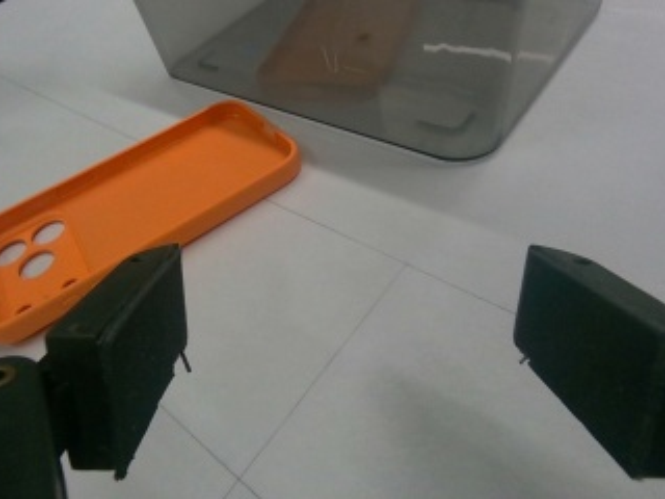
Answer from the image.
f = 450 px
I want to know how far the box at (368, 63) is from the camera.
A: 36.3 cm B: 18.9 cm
B
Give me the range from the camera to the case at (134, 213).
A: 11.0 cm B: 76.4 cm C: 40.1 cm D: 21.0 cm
D
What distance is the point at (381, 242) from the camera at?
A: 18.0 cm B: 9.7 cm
A
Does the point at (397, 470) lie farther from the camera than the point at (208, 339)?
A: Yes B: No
B
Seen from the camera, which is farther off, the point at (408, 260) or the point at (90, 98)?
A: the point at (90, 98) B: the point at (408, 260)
A
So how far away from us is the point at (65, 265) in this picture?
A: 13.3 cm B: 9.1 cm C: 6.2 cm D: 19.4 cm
D
